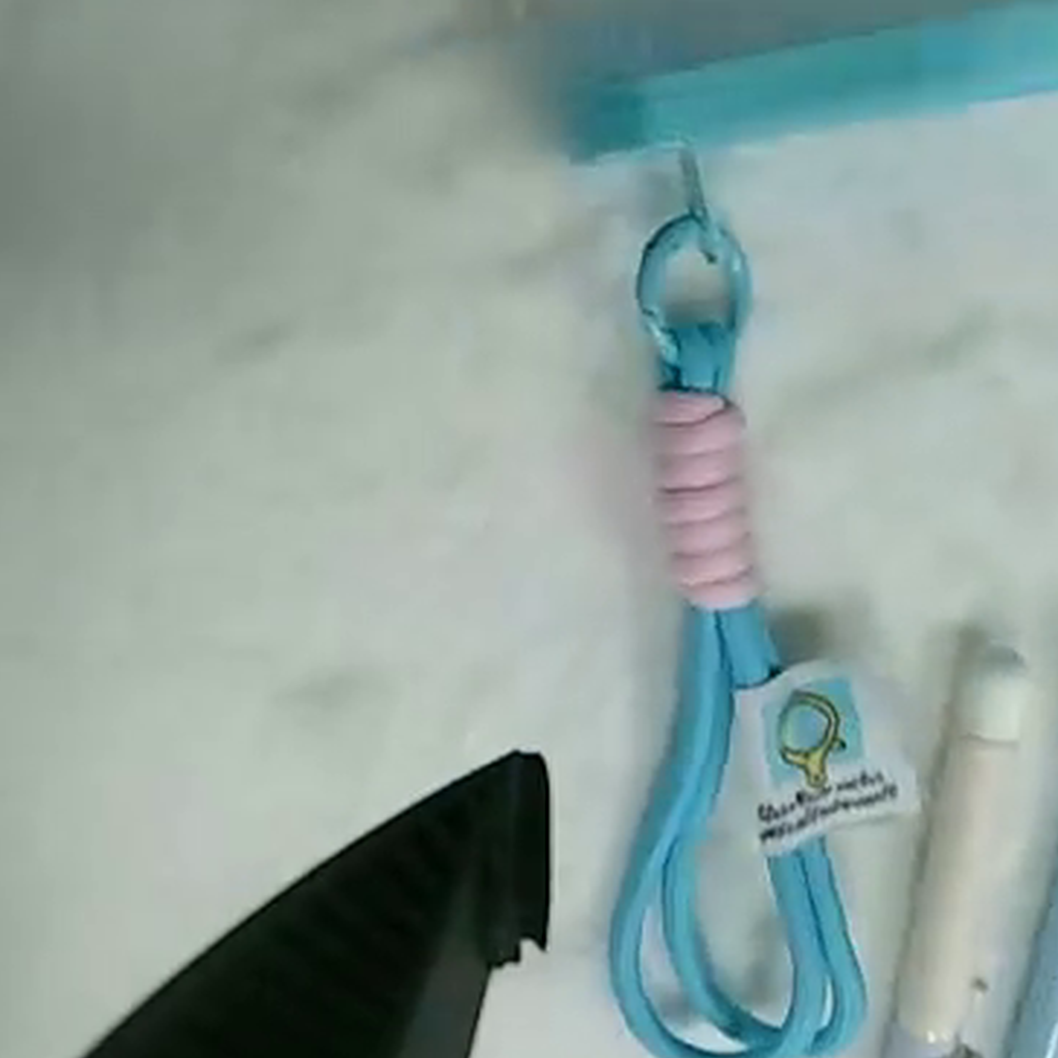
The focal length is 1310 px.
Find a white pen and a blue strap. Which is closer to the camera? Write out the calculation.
White pen: at (960, 885), depth ≈ 25.0 cm
Blue strap: at (728, 652), depth ≈ 22.4 cm
Depths: 22.4 < 25.0
Answer: blue strap
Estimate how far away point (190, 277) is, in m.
0.203
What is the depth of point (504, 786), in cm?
13.1
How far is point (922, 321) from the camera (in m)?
0.224
